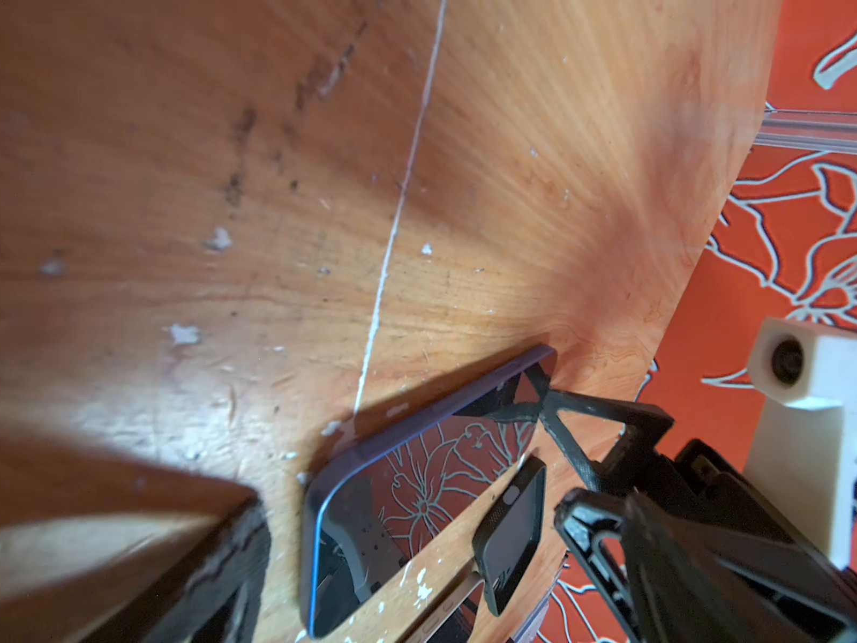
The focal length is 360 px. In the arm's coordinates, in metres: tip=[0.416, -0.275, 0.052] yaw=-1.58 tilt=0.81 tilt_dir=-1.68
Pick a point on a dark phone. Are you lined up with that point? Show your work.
Dark phone: pixel (399, 485)
Going straight down, the gripper lands at: (366, 450)
Gap right in the picture: about 0.009 m
Gap up in the picture: about -0.023 m
Picture right, in the arm's axes = (cos(yaw), sin(yaw)) = (cos(-1.58), sin(-1.58)) = (-0.009, -1.000)
Picture up, in the arm's axes = (-sin(yaw), cos(yaw)) = (1.000, -0.009)
Move = gap right * picture right + gap up * picture up = 0.009 * (-0.009, -1.000) + (-0.023) * (1.000, -0.009) = (-0.023, -0.009) m
Target = tip + move = (0.416, -0.275) + (-0.023, -0.009) = (0.393, -0.284) m
Distance to move = sqrt((-0.023)^2 + (-0.009)^2) = 0.025 m
Lined up (within 0.02 m)? 0.025 >= 0.02, so no
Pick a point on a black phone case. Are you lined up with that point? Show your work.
Black phone case: pixel (531, 470)
Going straight down, the gripper lands at: (366, 450)
Gap right in the picture: about 0.124 m
Gap up in the picture: about -0.126 m
Picture right, in the arm's axes = (cos(yaw), sin(yaw)) = (cos(-1.58), sin(-1.58)) = (-0.009, -1.000)
Picture up, in the arm's axes = (-sin(yaw), cos(yaw)) = (1.000, -0.009)
Move = gap right * picture right + gap up * picture up = 0.124 * (-0.009, -1.000) + (-0.126) * (1.000, -0.009) = (-0.127, -0.123) m
Target = tip + move = (0.416, -0.275) + (-0.127, -0.123) = (0.289, -0.398) m
Distance to move = sqrt((-0.127)^2 + (-0.123)^2) = 0.177 m
Lined up (within 0.02 m)? 0.177 >= 0.02, so no
